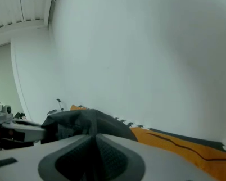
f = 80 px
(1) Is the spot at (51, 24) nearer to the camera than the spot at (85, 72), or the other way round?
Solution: the spot at (85, 72)
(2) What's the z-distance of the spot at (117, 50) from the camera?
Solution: ~0.469 m
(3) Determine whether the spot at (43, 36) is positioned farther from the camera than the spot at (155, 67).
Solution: yes
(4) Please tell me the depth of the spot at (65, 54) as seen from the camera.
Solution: ~1.129 m
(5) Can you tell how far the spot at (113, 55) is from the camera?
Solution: ~0.502 m
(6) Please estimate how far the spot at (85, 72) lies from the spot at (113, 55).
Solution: ~0.406 m
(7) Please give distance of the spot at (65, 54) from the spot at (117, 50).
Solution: ~1.067 m
